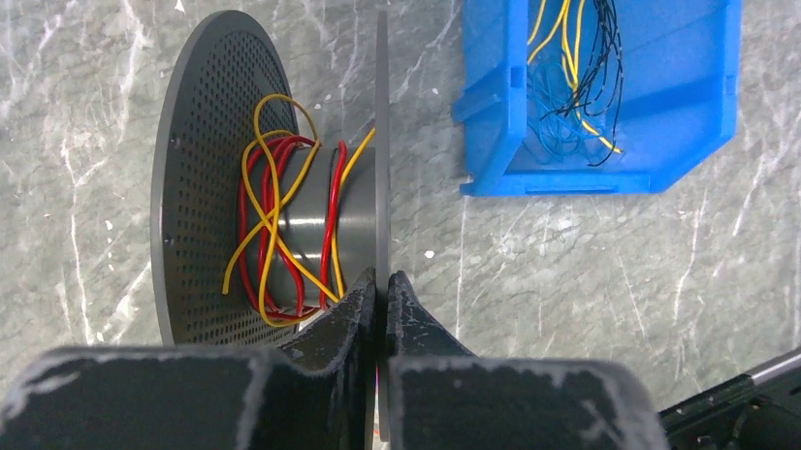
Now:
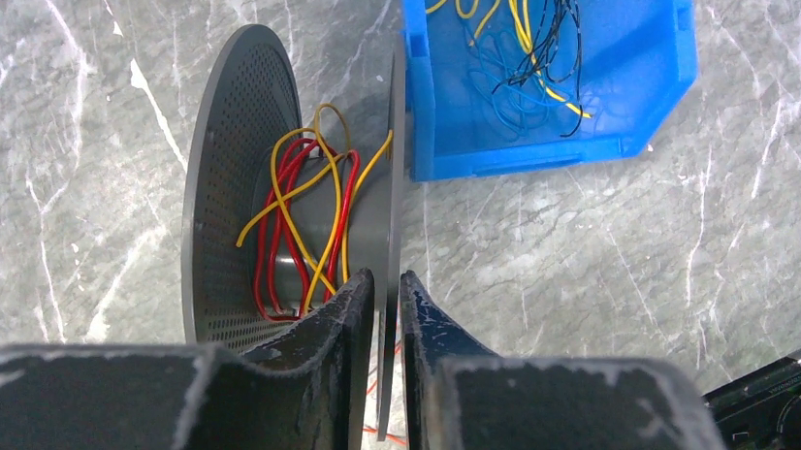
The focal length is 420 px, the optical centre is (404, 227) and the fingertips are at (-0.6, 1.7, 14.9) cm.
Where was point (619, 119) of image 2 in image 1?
[646, 158]
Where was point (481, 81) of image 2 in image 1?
[531, 108]
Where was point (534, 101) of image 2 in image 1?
[573, 131]
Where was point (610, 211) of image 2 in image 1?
[621, 236]
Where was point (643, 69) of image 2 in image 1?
[682, 119]
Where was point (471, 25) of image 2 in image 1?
[526, 53]
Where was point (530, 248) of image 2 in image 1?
[551, 264]
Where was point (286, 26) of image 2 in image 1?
[352, 28]
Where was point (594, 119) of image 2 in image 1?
[622, 154]
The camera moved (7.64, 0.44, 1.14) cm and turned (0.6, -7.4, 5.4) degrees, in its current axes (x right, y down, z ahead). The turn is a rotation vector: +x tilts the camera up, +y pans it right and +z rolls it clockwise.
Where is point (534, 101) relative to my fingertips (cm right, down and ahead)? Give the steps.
Match in image 1: (573, 131)
Lens distortion: small
Corrected for the turn = (573, 131) rotated by (-0.6, 7.4, -5.4) degrees = (629, 111)
Disparity in x = 629 - 534 = 95 px
Pixels from centre = 629 - 404 = 225 px
Depth = (focal length × move right - pixels from centre × move ahead) / disparity = (420 × 7.64 - 225 × 1.14) / 95 = (3208.8 - 256.5) / 95 = 2952.3 / 95 = 31.1 cm
Right of the camera = (x - centre x) × depth / focal length = (534 - 404) × 31.1 / 420 = 9.6 cm
Down from the camera = (y - centre y) × depth / focal length = (101 - 227) × 31.1 / 420 = -9.3 cm
From the fingertips = (right, down, depth) - fingertips = (9.6, -9.3, 31.1) - (-0.6, 1.7, 14.9) = (10.2, -11.0, 16.2) cm
Would closing now pinch that exact spot? no
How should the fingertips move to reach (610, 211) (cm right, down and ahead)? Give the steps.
Match in image 1: (621, 236)
Lens distortion: small
Corrected for the turn = (621, 236) rotated by (-0.6, 7.4, -5.4) degrees = (695, 216)
Disparity in x = 695 - 610 = 85 px
Pixels from centre = 695 - 404 = 291 px
Depth = (focal length × move right - pixels from centre × move ahead) / disparity = (420 × 7.64 - 291 × 1.14) / 85 = (3208.8 - 331.74) / 85 = 2877.06 / 85 = 33.8 cm
Right of the camera ≈ 16.8 cm
Down from the camera ≈ -1.3 cm
From the fingertips = (right, down, depth) - fingertips = (16.8, -1.3, 33.8) - (-0.6, 1.7, 14.9) = (17.4, -3.0, 18.9) cm
Would closing now pinch that exact spot? no
